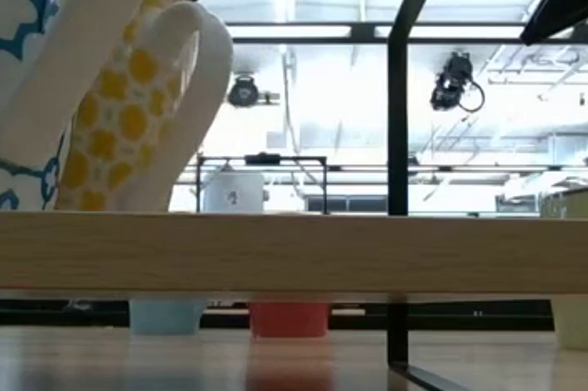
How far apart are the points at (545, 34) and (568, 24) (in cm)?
2.0
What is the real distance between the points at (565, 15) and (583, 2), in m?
0.013
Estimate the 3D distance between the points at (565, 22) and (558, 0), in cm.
4.6
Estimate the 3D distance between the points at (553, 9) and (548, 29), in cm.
3.9
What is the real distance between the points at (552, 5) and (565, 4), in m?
0.008
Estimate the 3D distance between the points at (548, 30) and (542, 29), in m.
0.005
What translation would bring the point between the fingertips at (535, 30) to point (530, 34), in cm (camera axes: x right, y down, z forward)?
0.3, -0.4, 1.5
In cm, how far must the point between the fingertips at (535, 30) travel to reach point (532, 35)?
1.6
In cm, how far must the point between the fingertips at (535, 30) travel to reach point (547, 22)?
1.9
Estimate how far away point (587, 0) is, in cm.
36.6
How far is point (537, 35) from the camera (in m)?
0.409
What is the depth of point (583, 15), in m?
0.410
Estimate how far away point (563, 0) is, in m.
0.369
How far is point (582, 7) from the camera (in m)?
0.368
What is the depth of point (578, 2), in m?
0.367
